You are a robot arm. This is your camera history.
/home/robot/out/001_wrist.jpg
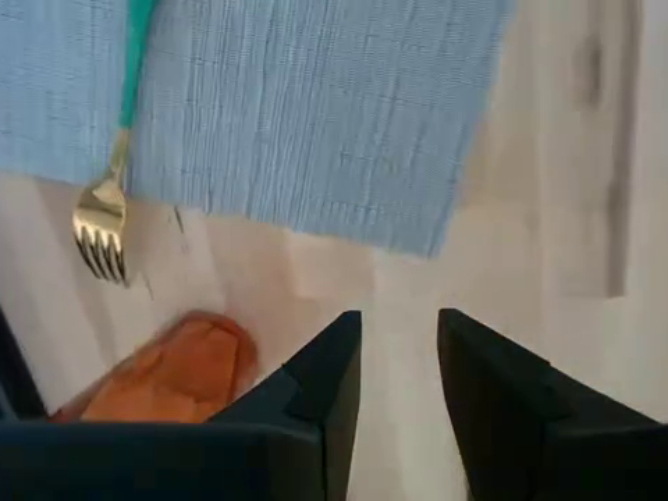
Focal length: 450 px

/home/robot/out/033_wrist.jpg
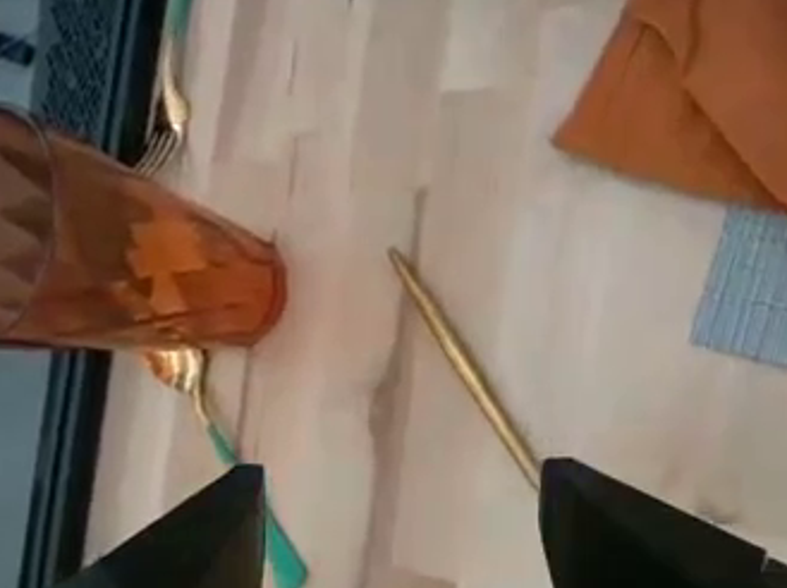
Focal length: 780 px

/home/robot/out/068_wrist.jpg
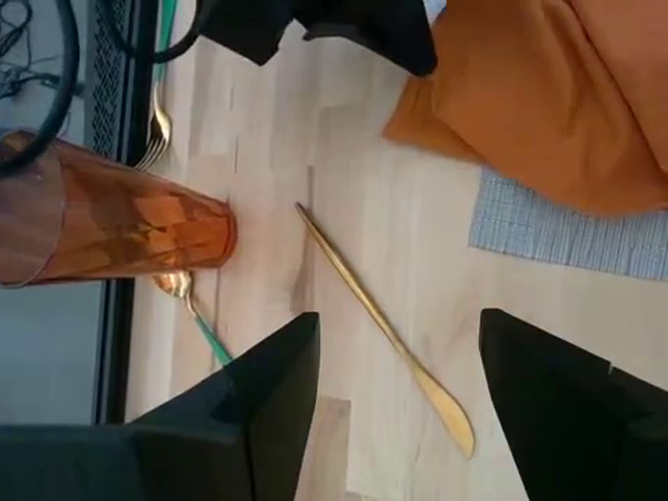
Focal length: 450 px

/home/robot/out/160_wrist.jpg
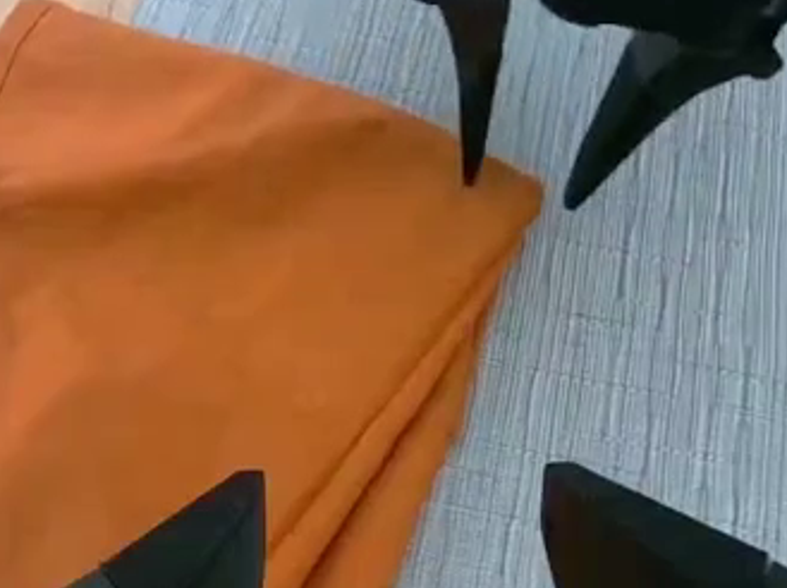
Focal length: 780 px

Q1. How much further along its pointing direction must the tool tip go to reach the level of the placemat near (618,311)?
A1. 187 mm.

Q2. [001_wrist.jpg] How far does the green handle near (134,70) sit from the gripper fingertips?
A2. 191 mm.

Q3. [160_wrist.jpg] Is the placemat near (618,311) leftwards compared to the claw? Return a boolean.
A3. False

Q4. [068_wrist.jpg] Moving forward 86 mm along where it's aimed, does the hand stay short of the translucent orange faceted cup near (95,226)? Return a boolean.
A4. True

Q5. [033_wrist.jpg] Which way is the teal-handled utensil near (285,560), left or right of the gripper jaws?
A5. Left.

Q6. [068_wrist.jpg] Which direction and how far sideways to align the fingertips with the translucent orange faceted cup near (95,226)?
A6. Left 164 mm.

